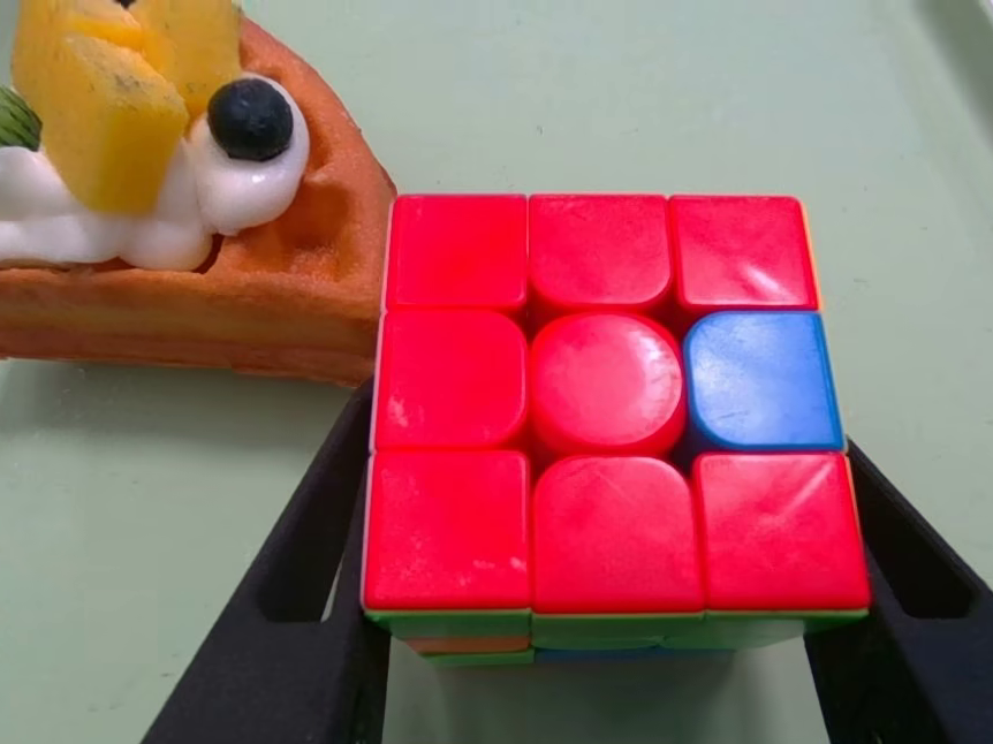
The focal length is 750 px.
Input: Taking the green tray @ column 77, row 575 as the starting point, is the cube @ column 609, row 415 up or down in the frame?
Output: up
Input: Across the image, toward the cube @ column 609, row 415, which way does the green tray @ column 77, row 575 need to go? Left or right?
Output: right
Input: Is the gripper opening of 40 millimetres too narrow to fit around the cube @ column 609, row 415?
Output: no
